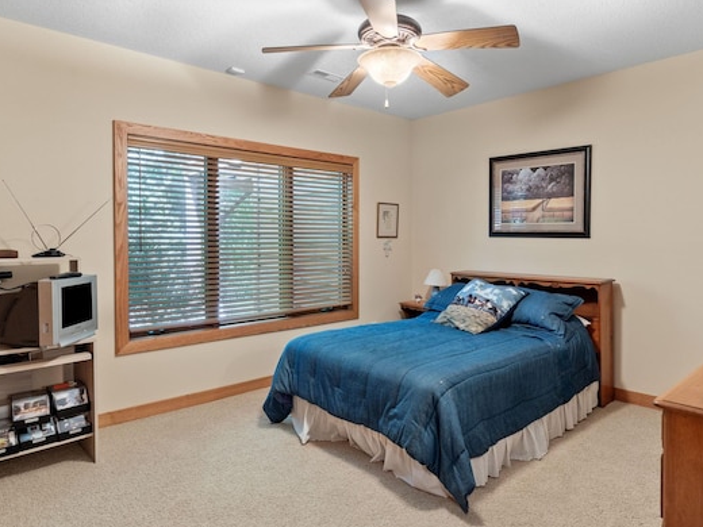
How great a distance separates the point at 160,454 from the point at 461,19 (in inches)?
123

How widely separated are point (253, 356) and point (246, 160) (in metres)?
1.65

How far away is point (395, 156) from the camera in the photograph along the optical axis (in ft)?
16.4

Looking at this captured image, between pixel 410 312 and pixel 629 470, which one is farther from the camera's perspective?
pixel 410 312

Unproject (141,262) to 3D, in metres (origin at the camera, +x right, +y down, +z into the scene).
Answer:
(-1.50, 0.00, 3.43)

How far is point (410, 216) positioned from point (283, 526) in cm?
362

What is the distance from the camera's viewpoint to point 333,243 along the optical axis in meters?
4.55

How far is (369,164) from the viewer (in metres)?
4.75

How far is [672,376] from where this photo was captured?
330 centimetres

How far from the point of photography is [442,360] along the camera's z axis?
2533 mm

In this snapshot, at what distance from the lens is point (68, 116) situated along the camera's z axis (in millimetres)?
3110

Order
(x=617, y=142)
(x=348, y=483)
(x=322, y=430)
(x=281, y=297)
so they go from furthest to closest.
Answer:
1. (x=281, y=297)
2. (x=617, y=142)
3. (x=322, y=430)
4. (x=348, y=483)

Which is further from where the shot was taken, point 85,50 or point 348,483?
point 85,50

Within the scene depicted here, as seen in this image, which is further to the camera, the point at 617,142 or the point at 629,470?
the point at 617,142

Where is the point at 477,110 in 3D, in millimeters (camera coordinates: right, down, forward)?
(1226, -1479, 4478)

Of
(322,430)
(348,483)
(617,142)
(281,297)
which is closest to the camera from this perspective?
(348,483)

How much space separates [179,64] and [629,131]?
11.2 ft

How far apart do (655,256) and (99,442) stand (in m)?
4.04

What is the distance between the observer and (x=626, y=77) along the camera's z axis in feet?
11.4

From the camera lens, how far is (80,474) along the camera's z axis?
2.58m

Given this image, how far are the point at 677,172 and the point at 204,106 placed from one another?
139 inches

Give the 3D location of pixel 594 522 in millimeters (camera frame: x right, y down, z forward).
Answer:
(1093, 1166, 2019)

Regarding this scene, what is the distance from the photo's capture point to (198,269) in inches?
145
